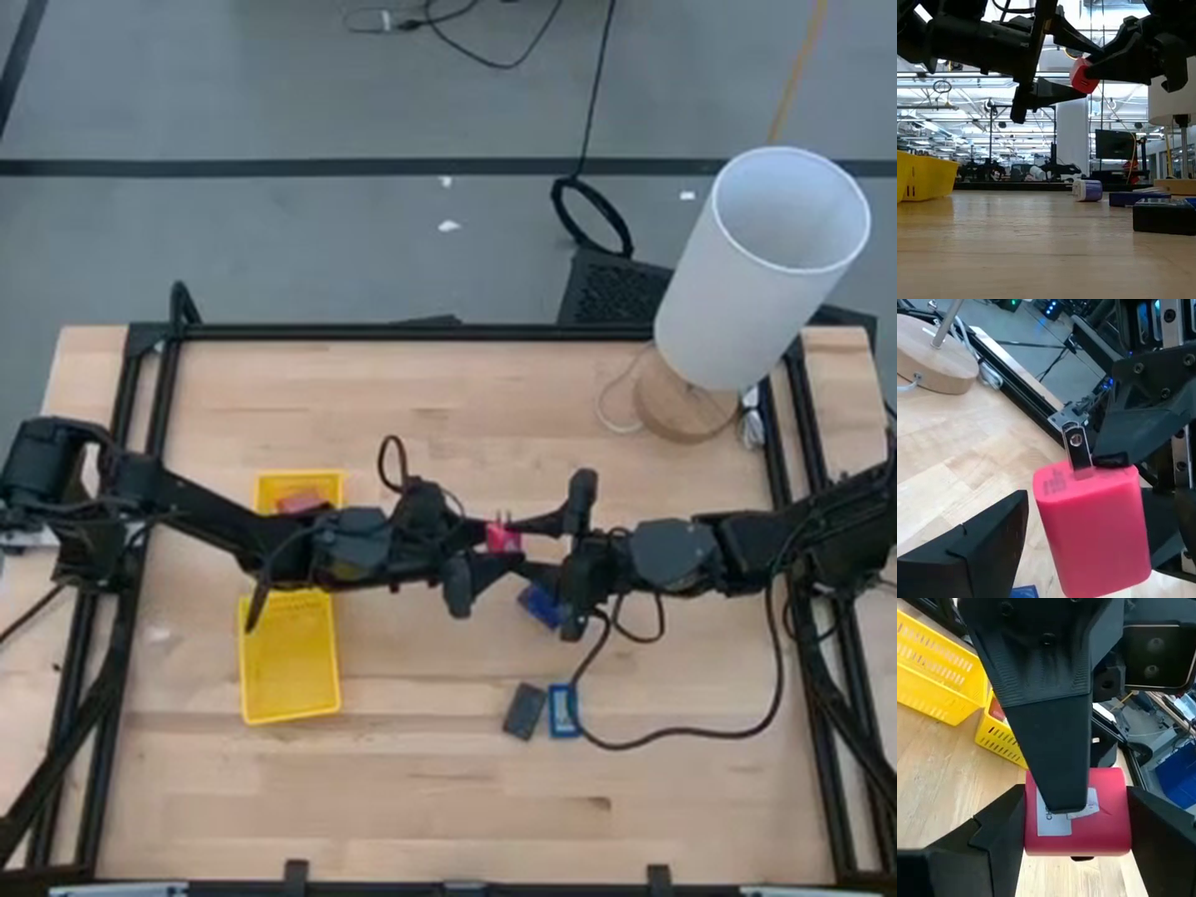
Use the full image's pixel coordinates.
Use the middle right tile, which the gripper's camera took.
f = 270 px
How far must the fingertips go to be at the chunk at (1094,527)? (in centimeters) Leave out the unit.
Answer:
2.7
